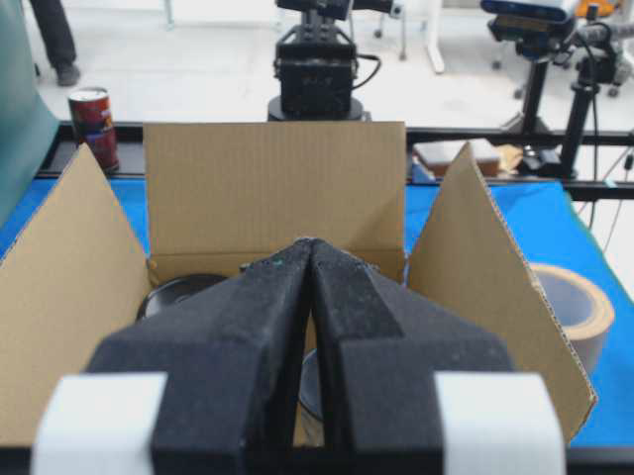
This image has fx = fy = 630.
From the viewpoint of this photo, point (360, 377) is 3 in away.
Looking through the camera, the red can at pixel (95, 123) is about 28 in away.
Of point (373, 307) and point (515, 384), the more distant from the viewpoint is point (373, 307).
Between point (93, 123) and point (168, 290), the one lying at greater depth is point (93, 123).
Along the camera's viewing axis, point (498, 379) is 3 in out.
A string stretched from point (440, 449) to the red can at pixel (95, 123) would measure 28 in.
